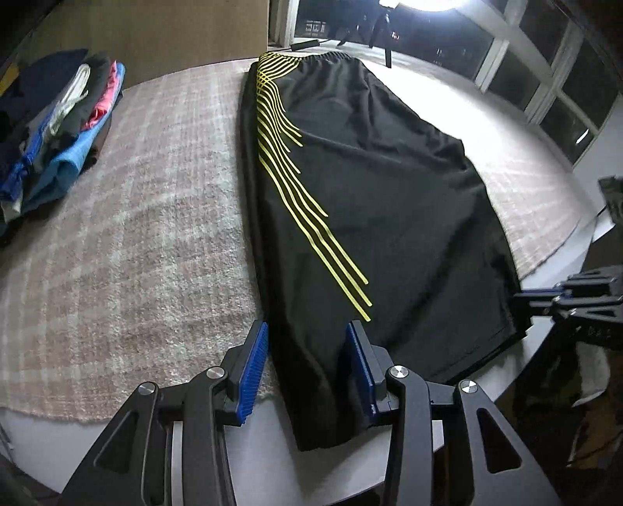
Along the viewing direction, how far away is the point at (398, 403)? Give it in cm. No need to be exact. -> 7 centimetres
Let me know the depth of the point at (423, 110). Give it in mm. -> 325 millimetres
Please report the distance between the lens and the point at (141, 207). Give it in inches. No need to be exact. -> 6 inches
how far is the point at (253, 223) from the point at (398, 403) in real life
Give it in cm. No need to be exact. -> 14 centimetres
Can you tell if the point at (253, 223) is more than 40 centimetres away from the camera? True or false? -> false
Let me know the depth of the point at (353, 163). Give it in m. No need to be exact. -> 0.20 metres
